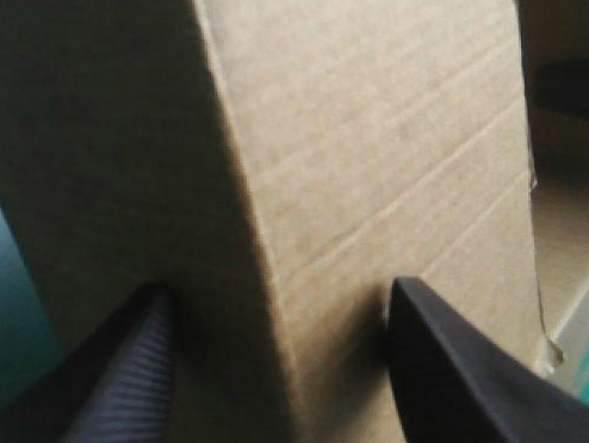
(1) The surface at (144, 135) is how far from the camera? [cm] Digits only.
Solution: 10
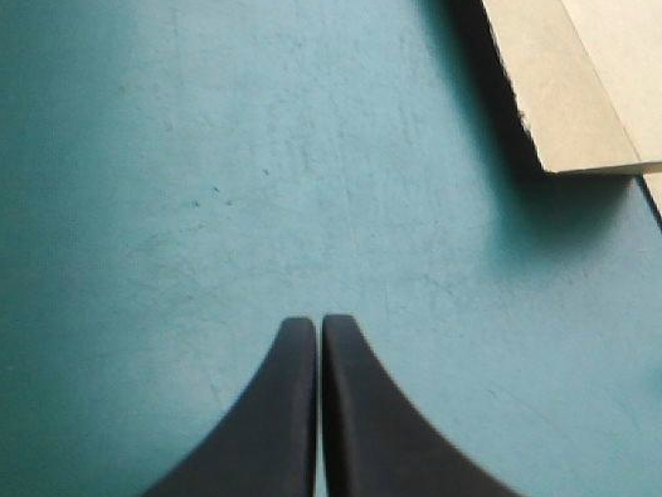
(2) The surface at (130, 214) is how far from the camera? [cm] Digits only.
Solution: 31
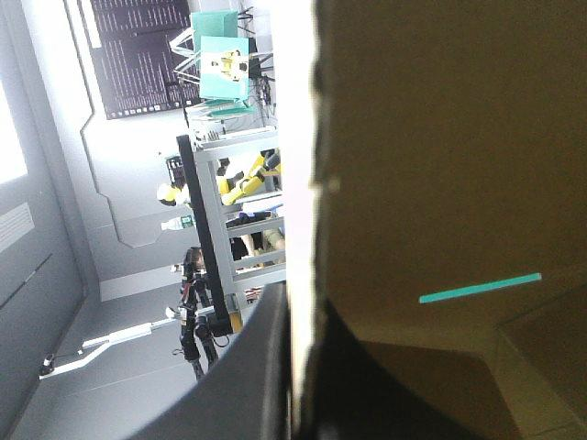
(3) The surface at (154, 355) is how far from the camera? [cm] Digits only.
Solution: 429
